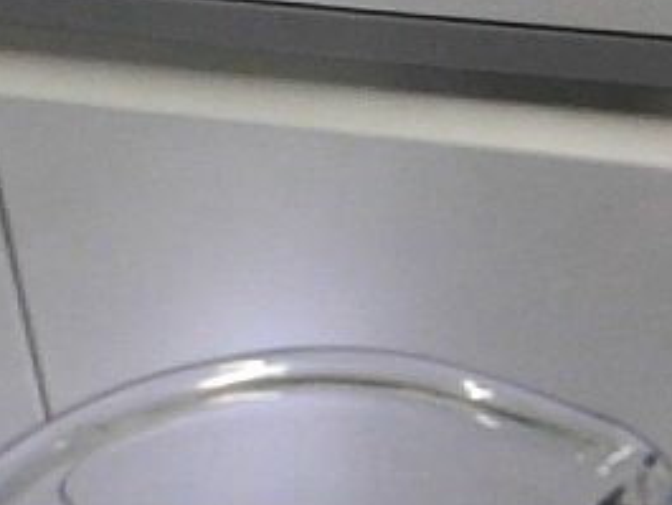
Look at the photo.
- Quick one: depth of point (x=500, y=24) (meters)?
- 0.383 meters
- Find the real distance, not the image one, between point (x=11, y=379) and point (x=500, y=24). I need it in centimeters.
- 25.5 centimeters
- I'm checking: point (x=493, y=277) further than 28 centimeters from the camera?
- yes
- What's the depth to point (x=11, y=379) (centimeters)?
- 51.3 centimeters
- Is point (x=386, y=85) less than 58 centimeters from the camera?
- yes
